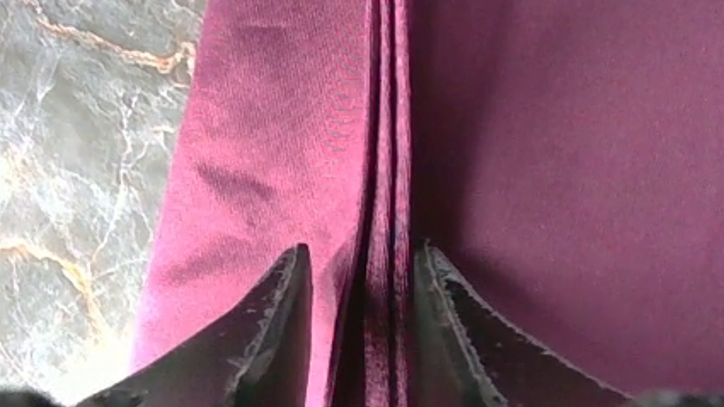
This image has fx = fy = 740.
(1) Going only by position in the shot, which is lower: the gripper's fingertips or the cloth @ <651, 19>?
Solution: the gripper's fingertips
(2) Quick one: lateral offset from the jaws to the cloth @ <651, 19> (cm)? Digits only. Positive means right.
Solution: +5.7
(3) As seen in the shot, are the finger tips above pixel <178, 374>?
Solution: yes
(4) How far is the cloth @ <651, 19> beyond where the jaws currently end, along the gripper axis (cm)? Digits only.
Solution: 3.4
